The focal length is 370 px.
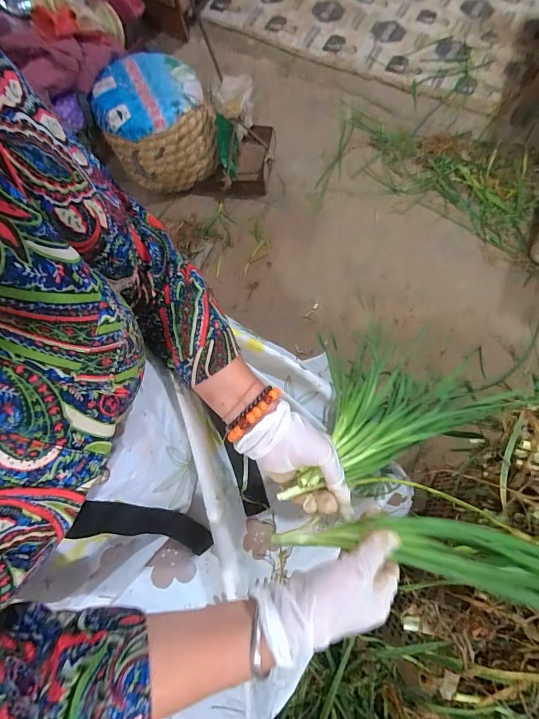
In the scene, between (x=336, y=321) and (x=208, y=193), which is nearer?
(x=336, y=321)

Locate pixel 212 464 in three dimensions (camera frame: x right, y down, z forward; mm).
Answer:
(-64, 118, 416)

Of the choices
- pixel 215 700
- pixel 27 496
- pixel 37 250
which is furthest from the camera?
pixel 215 700

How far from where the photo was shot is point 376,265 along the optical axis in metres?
1.07

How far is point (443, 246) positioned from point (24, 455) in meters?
1.17

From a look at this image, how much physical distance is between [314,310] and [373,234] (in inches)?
13.20

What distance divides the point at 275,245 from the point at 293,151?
0.39 m

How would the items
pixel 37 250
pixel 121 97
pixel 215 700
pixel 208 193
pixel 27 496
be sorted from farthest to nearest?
pixel 208 193
pixel 121 97
pixel 215 700
pixel 27 496
pixel 37 250

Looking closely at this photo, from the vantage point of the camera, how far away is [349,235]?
1.13 m

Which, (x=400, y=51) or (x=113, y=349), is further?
(x=400, y=51)

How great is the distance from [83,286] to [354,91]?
161.0cm

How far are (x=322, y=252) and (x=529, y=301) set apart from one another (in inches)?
23.43

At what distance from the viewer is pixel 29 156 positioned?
18.5cm

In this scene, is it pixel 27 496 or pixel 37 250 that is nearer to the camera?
pixel 37 250

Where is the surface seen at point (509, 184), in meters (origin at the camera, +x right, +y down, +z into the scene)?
(0.766, -0.556, 1.158)

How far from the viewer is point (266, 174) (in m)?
1.17

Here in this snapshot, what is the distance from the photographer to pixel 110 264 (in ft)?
0.87

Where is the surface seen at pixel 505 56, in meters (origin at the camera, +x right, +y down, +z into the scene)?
(0.942, -1.208, 1.446)

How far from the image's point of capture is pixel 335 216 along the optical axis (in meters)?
1.16

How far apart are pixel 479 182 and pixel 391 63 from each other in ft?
2.20

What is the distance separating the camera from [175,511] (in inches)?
16.33

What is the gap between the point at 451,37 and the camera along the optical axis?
149.0 centimetres

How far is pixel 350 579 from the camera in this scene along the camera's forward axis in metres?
0.29
